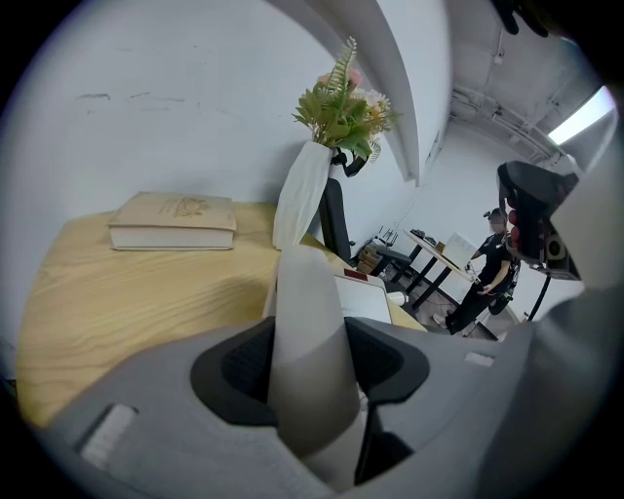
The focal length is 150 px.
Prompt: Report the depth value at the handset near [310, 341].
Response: 3.5 inches.

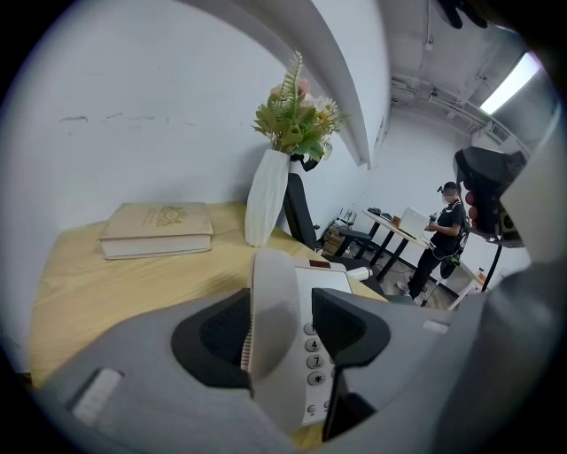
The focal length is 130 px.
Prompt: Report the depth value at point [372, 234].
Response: 61.3 inches.

